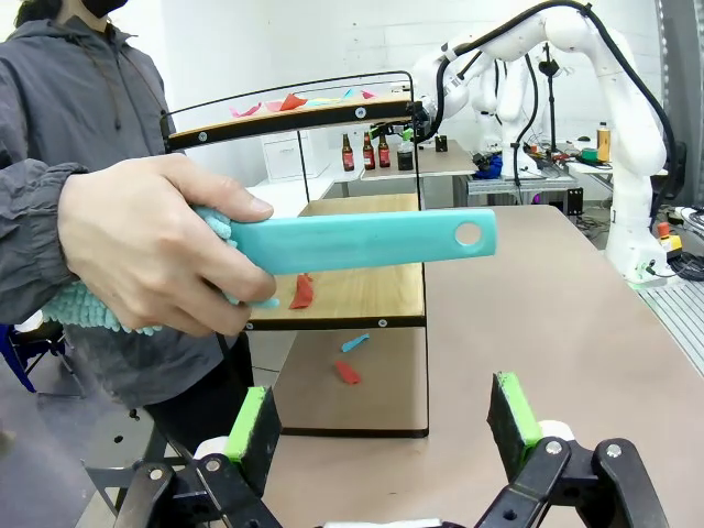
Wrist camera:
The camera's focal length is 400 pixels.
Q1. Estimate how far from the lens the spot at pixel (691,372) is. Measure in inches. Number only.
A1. 15.7

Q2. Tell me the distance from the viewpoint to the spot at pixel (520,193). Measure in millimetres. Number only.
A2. 1923

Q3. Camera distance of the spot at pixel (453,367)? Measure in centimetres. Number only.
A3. 50.7

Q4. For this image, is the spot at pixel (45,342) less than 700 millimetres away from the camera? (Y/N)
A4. N

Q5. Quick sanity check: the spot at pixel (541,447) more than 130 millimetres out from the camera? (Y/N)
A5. N

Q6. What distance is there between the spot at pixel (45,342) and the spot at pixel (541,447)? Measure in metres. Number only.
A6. 2.287

